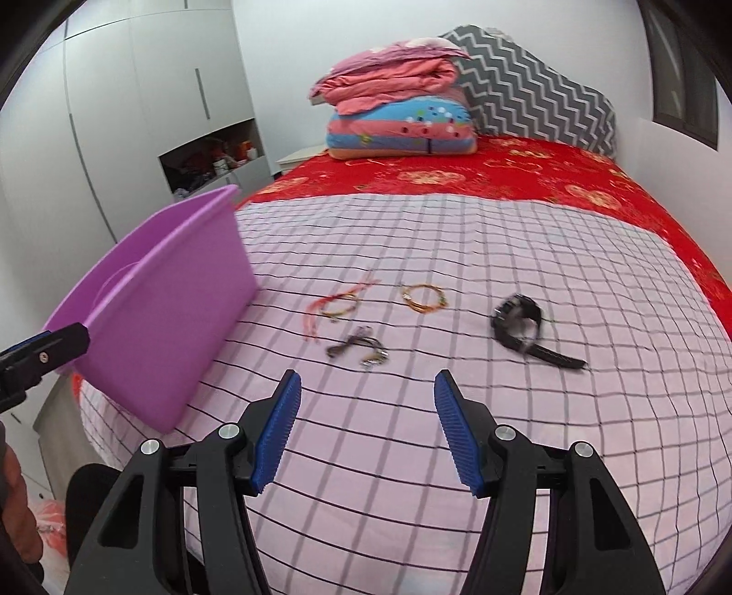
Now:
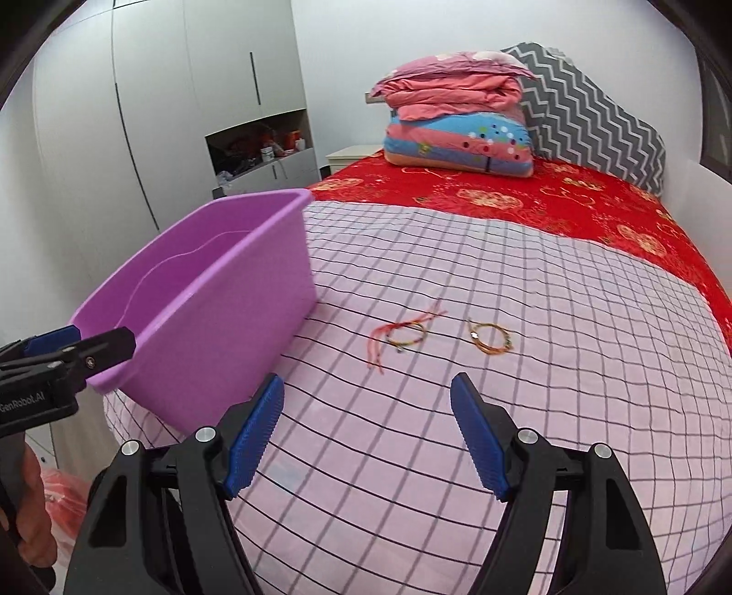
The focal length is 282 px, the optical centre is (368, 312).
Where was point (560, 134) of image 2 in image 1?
[504, 110]
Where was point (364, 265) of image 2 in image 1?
[303, 251]
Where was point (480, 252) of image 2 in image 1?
[416, 224]
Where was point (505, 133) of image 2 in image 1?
[443, 113]
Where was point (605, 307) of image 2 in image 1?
[551, 258]
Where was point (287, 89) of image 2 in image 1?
[234, 100]
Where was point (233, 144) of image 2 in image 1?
[187, 161]
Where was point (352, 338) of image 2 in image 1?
[290, 316]
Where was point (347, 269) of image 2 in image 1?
[287, 257]
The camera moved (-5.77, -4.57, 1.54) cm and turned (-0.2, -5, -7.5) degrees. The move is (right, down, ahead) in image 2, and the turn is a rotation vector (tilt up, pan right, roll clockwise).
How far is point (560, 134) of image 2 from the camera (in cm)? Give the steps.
Same point in image 1: (504, 110)
Lens distortion: too large to triangulate
Depth: about 107.9 cm
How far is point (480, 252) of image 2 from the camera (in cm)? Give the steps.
Same point in image 1: (416, 224)
Lens distortion: too large to triangulate
Depth: about 54.4 cm
